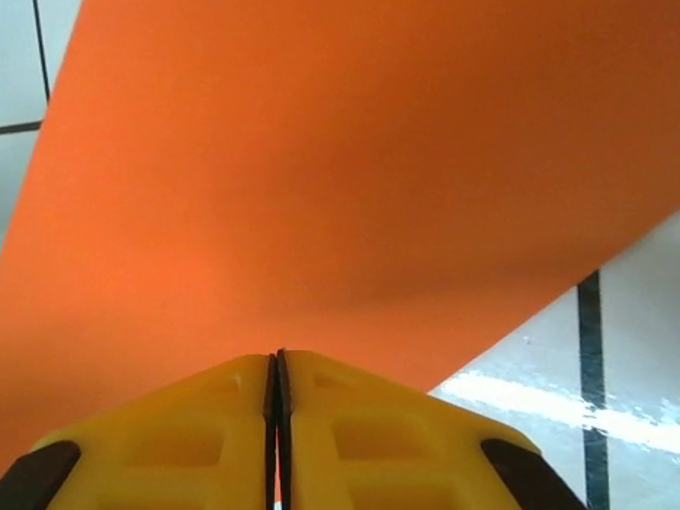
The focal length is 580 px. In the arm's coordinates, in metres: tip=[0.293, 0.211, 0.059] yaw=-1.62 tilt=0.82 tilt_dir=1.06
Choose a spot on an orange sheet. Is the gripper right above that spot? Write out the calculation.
Orange sheet: at (397, 66)
Where the gripper would land: (424, 304)
Error right in the image ≈ -0.007 m
Error up in the image ≈ 0.052 m
Image right, in the arm's axes = (cos(yaw), sin(yaw)) = (cos(-1.62), sin(-1.62)) = (-0.049, -0.999)
Image up, in the arm's axes = (-sin(yaw), cos(yaw)) = (0.999, -0.049)
Move = error right × image right + error up × image up = -0.007 × (-0.049, -0.999) + 0.052 × (0.999, -0.049) = (0.052, 0.004) m
New position = tip + move = (0.293, 0.211) + (0.052, 0.004) = (0.345, 0.215) m
Length of the move = √(0.052² + 0.004²) = 0.052 m
Lined up (within 0.02 m)? 0.052 ≥ 0.02, so no
